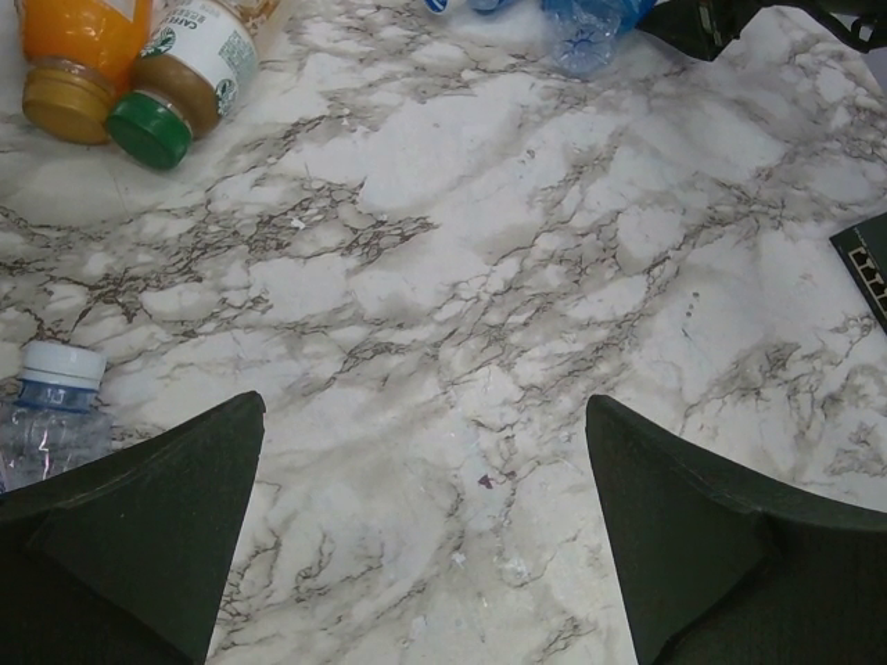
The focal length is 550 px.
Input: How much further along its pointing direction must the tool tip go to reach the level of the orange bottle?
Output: approx. 8.6 inches
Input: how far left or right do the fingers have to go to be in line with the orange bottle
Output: left: 7.3 inches
